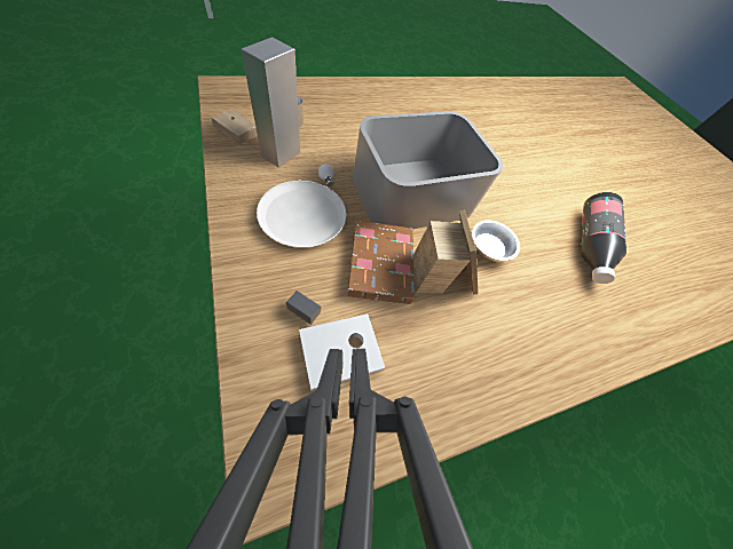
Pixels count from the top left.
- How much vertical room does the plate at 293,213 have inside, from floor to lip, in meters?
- 0.011 metres
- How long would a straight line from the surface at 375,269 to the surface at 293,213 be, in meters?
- 0.179 metres
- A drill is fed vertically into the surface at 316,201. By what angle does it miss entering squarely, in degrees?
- 0°
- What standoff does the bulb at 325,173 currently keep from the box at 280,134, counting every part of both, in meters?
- 0.068 metres
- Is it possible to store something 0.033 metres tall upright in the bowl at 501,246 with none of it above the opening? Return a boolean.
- False
